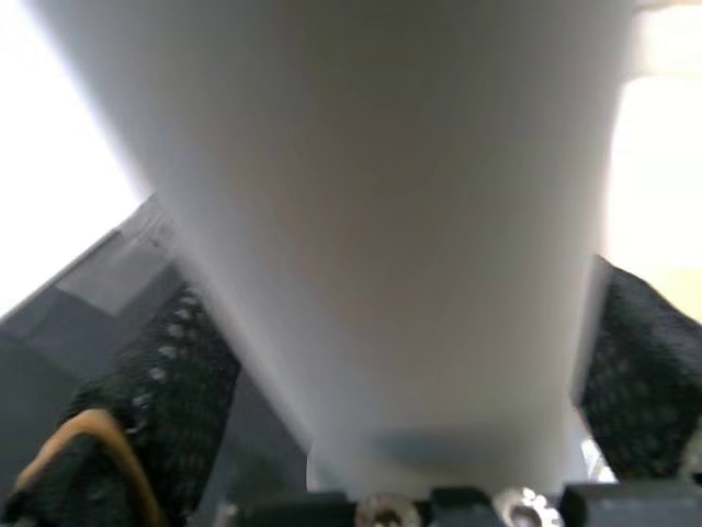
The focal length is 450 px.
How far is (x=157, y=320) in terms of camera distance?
7.9cm

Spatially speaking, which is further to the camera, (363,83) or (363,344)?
(363,344)

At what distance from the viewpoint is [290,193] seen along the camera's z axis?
0.127ft

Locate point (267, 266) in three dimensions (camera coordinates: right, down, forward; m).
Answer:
(-0.009, 0.001, 0.045)

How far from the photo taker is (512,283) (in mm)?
44

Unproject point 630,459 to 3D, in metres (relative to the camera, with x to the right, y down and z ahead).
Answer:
(0.039, 0.028, 0.063)

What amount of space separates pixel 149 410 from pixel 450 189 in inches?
1.85

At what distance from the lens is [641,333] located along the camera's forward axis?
60 millimetres

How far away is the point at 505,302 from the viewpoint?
0.153 feet

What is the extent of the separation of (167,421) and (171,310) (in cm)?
2.2

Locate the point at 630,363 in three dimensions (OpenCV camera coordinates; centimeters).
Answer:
(3.9, 1.5, 6.3)

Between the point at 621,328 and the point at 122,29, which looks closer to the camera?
the point at 122,29

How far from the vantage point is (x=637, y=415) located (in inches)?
2.44

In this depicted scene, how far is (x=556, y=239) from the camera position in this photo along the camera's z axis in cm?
4.2

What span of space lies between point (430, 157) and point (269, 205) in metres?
0.01

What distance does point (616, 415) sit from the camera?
65 millimetres

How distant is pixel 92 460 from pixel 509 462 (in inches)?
2.10

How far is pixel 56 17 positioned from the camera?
0.116ft

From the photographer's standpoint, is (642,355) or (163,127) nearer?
(163,127)

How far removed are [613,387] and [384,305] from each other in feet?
0.14
